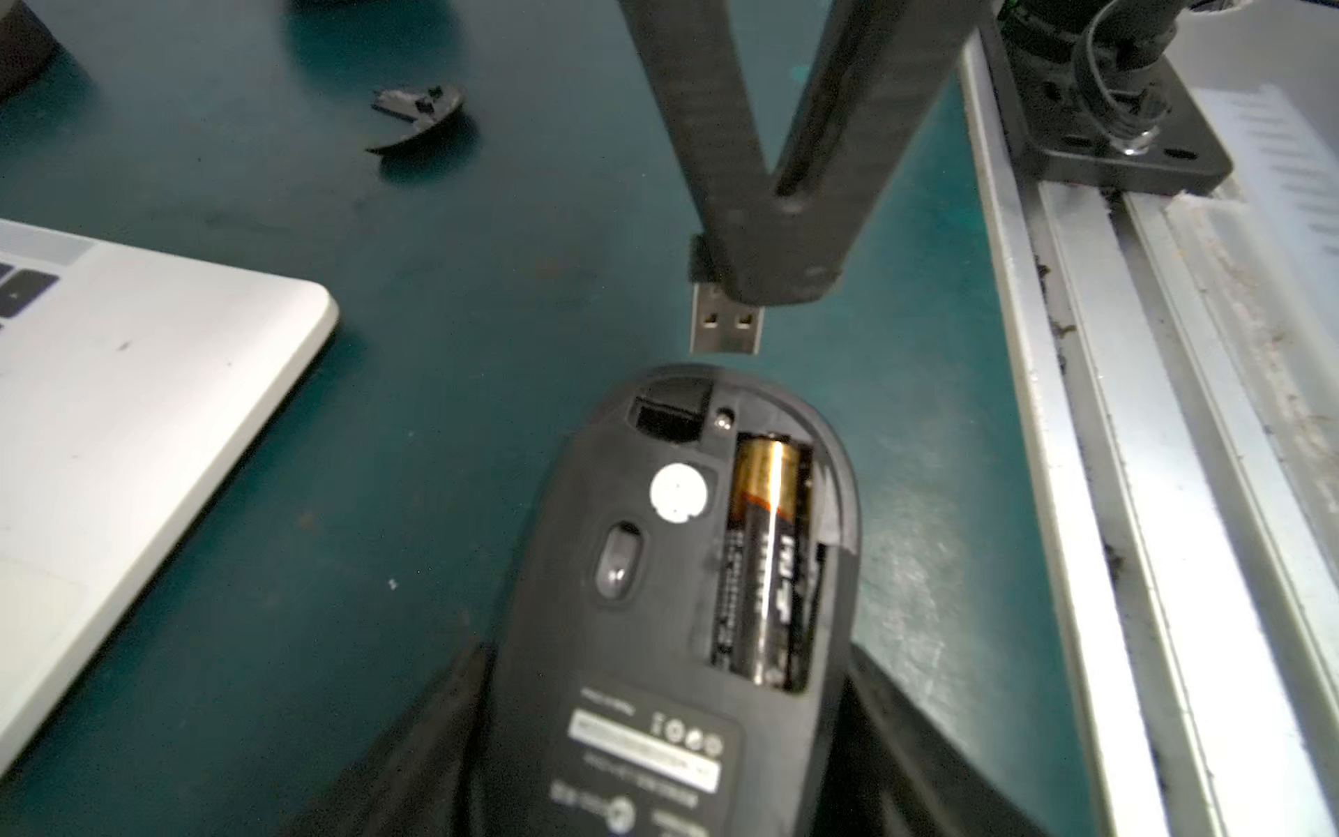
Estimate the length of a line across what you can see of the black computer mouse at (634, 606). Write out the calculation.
Real size ≈ 5.3 cm
Endpoints: (512, 583), (848, 648)
Apparent size = √((848 − 512)² + (648 − 583)²) = 342 px
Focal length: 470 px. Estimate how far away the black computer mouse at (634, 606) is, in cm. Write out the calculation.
Depth = focal length × real size / apparent size = 470 × 5.3 / 342 = 7.3 cm
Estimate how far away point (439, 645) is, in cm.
10.1
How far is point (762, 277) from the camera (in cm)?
6.9
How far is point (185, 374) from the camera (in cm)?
13.0
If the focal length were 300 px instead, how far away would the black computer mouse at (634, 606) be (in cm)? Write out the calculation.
Depth = focal length × real size / apparent size = 300 × 5.3 / 342 = 4.6 cm
